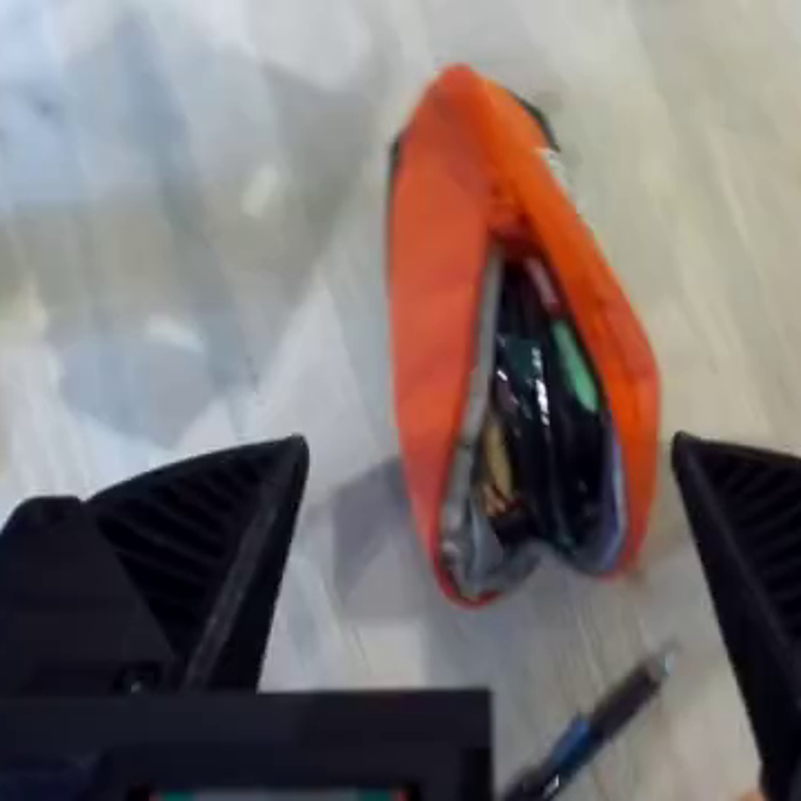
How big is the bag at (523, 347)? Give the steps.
Physical size ≈ 20.6 cm
Edges: (509, 91), (536, 562)
Size in the image = √((536 - 509)² + (562 - 91)²) = 472 px
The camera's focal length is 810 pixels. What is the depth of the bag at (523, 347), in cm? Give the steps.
Depth = focal length × physical size / size in the image = 810 × 20.6 / 472 = 35.4 cm
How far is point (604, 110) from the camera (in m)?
0.40
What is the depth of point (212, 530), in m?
0.15
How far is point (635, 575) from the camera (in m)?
0.39
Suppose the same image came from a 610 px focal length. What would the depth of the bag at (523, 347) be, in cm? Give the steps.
Depth = focal length × physical size / size in the image = 610 × 20.6 / 472 = 26.6 cm
